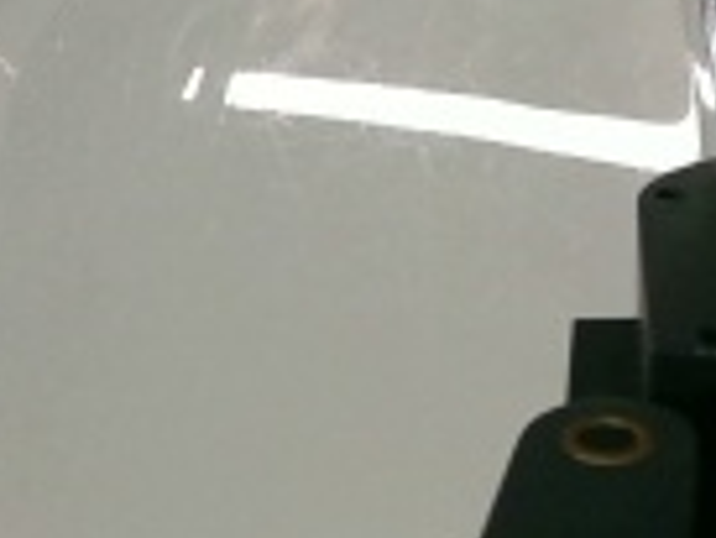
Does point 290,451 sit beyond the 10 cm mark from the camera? Yes
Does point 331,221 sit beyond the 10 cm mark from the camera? Yes
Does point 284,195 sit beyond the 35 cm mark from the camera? No
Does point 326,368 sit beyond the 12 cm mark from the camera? Yes
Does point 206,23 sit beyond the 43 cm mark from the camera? No
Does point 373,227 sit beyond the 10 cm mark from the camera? Yes
